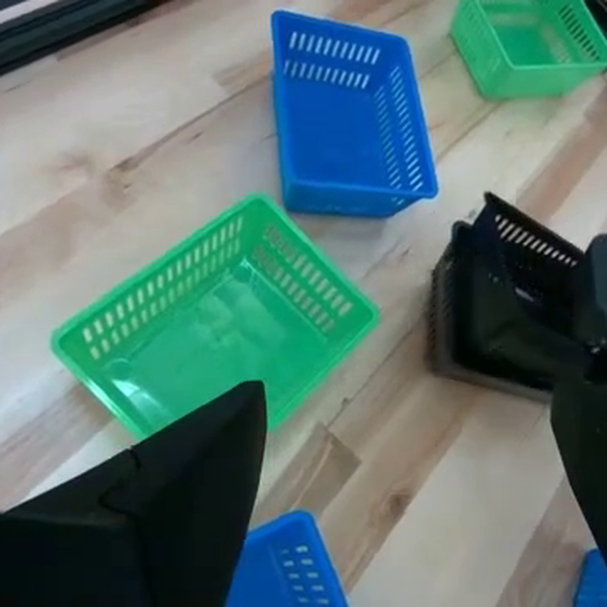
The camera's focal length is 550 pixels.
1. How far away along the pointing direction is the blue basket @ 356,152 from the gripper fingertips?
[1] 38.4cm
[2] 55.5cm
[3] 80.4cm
1
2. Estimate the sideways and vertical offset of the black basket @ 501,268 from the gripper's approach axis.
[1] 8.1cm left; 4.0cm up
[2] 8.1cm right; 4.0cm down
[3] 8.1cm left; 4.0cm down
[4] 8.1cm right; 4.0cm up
2
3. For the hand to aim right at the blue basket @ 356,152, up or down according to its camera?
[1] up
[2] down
1
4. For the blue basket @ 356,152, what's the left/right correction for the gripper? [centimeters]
1.4cm left
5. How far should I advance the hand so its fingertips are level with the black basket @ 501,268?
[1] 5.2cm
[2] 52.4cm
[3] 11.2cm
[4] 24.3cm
4
